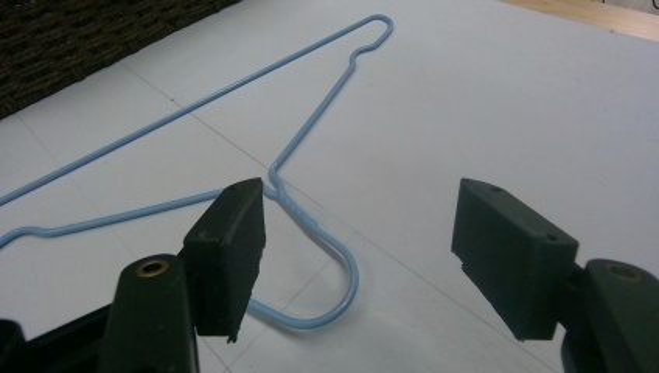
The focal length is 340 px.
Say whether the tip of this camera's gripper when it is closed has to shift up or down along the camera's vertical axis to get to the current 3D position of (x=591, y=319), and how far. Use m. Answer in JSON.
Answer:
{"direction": "down", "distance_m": 0.017}

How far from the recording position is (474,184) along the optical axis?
9.3 centimetres

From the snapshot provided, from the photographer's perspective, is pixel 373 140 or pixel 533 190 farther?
pixel 373 140

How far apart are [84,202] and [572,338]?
25.4 centimetres

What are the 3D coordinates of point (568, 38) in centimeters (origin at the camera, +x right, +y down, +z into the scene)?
(21.0, -13.0, 29.4)

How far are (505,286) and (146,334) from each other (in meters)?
0.073

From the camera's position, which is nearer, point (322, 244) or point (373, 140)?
point (322, 244)

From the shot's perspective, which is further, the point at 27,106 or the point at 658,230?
the point at 27,106

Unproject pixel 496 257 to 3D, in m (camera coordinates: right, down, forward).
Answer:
(0.040, 0.017, 0.080)

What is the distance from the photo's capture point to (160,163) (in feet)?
0.761

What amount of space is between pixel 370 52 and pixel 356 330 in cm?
23.5

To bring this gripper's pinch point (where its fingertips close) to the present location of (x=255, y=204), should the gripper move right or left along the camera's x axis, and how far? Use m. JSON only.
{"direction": "left", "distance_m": 0.028}

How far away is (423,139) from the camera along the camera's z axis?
0.231 meters

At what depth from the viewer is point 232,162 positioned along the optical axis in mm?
229

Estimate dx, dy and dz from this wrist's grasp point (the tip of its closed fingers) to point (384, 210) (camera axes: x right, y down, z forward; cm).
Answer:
(2.4, 0.8, 8.6)

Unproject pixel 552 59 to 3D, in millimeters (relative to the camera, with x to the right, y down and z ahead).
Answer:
(184, -104, 276)

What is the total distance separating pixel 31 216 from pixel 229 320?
216mm

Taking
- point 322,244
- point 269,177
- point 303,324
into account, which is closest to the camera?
point 303,324

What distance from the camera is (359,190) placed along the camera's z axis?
0.682 feet

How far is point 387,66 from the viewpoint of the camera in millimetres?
285

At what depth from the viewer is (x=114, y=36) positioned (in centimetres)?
30.2

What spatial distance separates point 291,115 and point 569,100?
0.673 ft

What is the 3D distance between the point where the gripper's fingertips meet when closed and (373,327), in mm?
77

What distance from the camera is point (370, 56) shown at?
11.59 inches

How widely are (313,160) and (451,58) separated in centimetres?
15.9

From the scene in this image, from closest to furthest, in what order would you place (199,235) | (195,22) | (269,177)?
(199,235) < (269,177) < (195,22)

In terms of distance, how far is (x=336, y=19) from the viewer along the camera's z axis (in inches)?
13.30
